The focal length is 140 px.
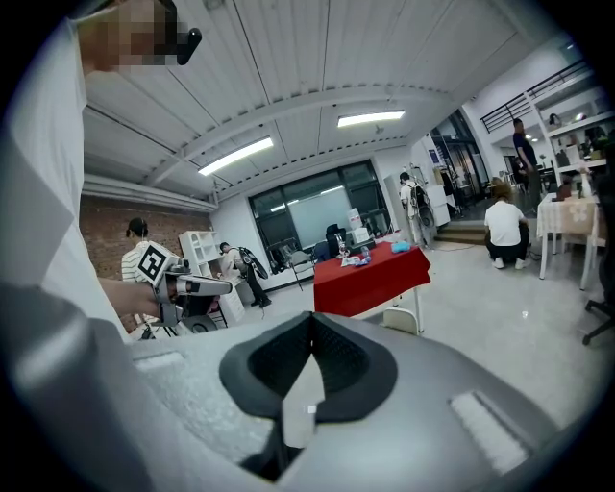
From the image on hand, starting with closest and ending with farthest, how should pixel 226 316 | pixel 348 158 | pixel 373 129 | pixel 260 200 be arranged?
pixel 226 316
pixel 373 129
pixel 348 158
pixel 260 200

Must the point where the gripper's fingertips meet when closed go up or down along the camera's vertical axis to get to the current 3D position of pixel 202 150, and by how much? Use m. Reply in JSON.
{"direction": "up", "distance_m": 1.325}

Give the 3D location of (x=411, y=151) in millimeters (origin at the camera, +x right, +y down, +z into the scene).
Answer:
(2947, -2641, 3293)

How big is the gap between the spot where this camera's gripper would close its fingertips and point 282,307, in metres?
2.785

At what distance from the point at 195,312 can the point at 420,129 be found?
4.853m

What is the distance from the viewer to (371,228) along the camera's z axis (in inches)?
153.13

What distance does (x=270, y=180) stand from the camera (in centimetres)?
333.1

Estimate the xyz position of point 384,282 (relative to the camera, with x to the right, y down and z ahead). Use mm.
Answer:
(521, 285, 928)

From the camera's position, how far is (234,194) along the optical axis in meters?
3.399

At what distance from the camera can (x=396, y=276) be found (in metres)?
0.922

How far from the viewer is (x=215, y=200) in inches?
126.91

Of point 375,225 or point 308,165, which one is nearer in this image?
point 308,165

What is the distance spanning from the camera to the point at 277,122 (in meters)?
1.820

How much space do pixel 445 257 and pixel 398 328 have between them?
7.786 feet

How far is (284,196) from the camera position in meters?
3.753

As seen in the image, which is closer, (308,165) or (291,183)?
(308,165)

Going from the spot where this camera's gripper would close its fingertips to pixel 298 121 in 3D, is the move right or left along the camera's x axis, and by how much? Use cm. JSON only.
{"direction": "left", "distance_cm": 18.3}

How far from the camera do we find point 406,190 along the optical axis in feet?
8.321

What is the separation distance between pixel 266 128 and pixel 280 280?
3246 millimetres

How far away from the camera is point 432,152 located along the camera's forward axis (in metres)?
3.261

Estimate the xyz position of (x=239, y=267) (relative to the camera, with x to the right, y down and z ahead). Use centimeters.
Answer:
(-155.4, 56.1, 299.3)

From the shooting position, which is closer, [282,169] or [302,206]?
[282,169]

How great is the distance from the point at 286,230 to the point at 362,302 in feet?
10.282

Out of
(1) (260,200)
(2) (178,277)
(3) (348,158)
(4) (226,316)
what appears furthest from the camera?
(1) (260,200)

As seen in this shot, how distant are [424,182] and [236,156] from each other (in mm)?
4055

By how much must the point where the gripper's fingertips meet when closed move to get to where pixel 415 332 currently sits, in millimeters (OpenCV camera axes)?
(545, 406, 468)

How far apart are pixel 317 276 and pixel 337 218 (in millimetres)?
2887
